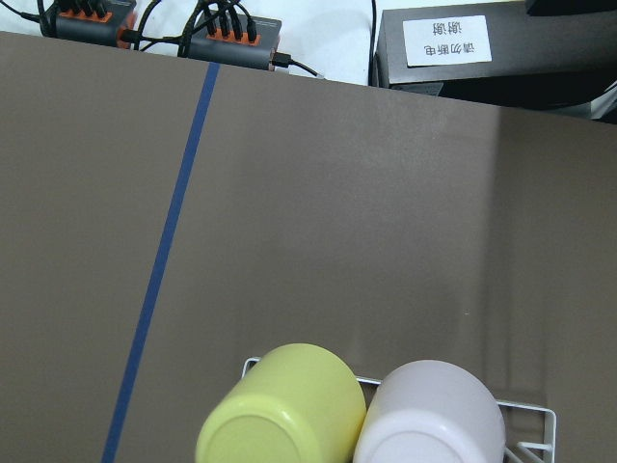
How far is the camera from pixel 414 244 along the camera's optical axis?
0.358 meters

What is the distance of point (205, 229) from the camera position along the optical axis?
370 mm

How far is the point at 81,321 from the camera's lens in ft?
1.182

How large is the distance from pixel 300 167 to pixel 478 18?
0.774 ft

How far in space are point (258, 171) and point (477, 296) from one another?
0.204 metres

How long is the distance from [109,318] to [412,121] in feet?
0.978

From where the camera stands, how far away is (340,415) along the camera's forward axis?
208 mm

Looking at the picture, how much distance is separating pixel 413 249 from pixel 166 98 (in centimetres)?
25.0

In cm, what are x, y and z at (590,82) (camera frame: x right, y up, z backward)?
(27.5, 14.4, -43.4)

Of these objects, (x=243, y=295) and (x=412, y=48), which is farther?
(x=412, y=48)

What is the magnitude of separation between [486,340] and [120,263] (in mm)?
298

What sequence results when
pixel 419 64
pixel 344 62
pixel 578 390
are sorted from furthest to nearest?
1. pixel 344 62
2. pixel 419 64
3. pixel 578 390

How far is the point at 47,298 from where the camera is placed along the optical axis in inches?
14.39

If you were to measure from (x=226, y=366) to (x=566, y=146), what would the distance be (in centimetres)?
32.8

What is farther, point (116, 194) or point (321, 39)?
point (321, 39)

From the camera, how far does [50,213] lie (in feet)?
1.244

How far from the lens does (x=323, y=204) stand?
1.209 ft

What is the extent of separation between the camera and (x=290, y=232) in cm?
36.6

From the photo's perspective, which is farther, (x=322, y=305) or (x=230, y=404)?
(x=322, y=305)

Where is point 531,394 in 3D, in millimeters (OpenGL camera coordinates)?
(166, -123, -332)

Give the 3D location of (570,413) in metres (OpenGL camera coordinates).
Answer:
(0.192, -0.135, -0.328)

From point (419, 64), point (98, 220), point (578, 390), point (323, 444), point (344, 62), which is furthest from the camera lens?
point (344, 62)

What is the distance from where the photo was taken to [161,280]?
0.364 metres
